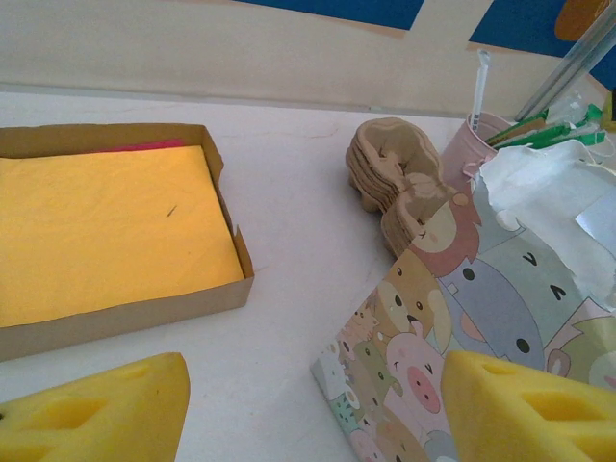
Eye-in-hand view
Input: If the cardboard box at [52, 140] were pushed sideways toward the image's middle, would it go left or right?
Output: Right.
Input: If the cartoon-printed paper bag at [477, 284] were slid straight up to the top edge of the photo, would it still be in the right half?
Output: Yes.
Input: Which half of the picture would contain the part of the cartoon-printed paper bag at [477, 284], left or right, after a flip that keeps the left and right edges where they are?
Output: Right.
